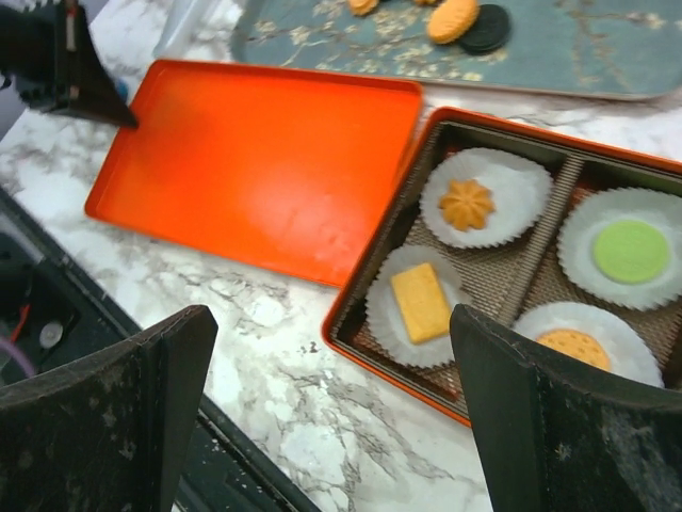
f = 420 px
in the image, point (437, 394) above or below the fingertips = below
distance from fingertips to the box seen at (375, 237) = 172 mm
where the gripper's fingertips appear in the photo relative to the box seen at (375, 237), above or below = below
